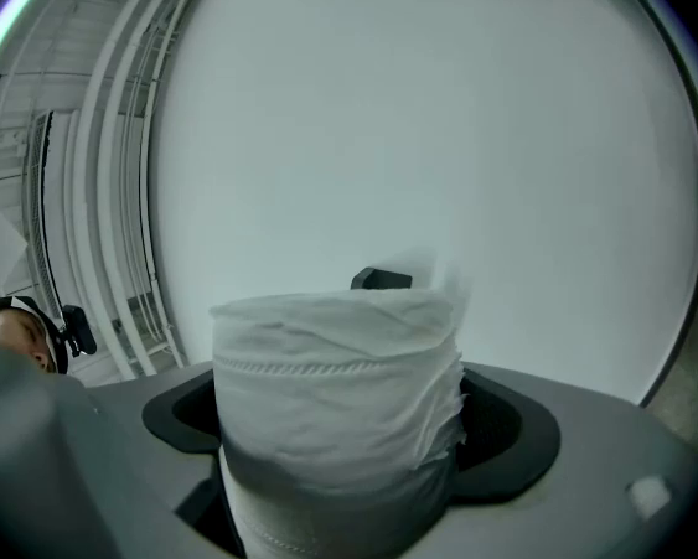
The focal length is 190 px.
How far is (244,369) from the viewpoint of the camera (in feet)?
0.225

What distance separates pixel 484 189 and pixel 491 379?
32.5 centimetres

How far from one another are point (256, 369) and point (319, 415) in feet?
0.102

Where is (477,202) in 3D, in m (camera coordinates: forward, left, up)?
(0.276, -0.226, 0.129)

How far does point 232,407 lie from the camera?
0.214 ft

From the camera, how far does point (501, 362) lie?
1.195 ft

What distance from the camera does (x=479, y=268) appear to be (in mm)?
316

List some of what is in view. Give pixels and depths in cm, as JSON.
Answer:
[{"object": "new white toilet paper roll", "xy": [332, 407], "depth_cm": 6.5}]

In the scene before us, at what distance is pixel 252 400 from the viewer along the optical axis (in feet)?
0.213

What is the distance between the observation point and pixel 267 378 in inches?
2.65

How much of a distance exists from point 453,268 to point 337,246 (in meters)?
0.231

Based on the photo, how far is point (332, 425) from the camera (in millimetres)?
63

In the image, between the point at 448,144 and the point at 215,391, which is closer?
the point at 215,391

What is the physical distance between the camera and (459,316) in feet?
1.183

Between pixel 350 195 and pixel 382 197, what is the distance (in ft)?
0.205

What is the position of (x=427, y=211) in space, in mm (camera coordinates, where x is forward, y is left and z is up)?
(312, -142, 121)

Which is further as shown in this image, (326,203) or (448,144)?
(326,203)
